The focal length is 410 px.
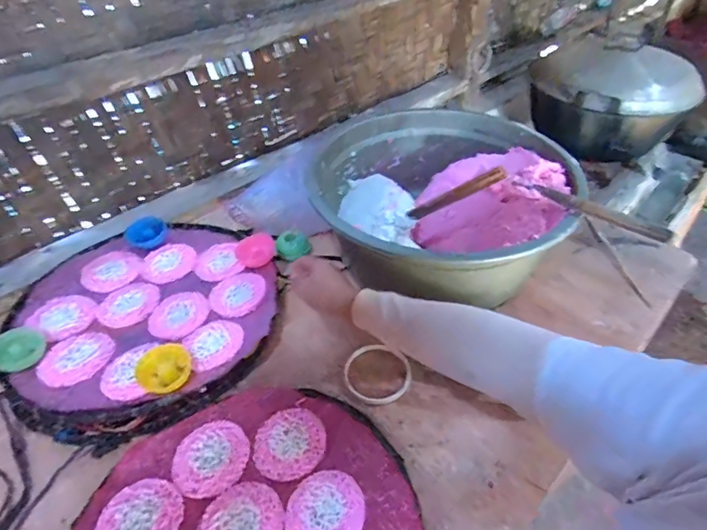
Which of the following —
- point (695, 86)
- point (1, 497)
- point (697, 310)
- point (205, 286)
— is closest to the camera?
point (1, 497)

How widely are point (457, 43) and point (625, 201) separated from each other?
0.702 m

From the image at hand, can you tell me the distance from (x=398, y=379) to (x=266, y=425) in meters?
0.178

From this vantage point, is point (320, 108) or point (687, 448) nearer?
point (687, 448)

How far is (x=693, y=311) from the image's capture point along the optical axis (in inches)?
64.78

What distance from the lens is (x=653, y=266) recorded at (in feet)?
2.162

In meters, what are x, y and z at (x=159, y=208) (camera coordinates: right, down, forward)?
(-0.396, -0.117, 0.908)

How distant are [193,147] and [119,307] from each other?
44.6 centimetres

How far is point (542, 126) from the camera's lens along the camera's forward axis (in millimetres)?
1189

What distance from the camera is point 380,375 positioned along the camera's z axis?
0.567 meters

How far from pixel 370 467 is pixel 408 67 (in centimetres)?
113.0

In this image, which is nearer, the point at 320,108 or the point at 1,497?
the point at 1,497

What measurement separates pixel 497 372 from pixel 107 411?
447 mm

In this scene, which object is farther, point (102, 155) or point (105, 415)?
point (102, 155)

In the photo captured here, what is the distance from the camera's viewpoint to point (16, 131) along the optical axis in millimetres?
785

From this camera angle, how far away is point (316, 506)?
1.463 feet

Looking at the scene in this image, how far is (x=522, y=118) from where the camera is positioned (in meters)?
1.619

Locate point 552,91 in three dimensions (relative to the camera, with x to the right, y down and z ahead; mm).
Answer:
(535, -465, 1064)

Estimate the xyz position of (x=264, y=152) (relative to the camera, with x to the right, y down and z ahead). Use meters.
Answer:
(-0.219, -0.285, 1.078)

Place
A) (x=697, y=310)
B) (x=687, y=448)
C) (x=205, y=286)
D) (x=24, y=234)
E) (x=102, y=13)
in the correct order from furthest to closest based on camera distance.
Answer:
(x=697, y=310) > (x=24, y=234) > (x=102, y=13) > (x=205, y=286) > (x=687, y=448)

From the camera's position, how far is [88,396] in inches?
20.99

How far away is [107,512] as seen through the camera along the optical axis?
0.466 metres

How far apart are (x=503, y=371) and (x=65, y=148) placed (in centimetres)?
86.8
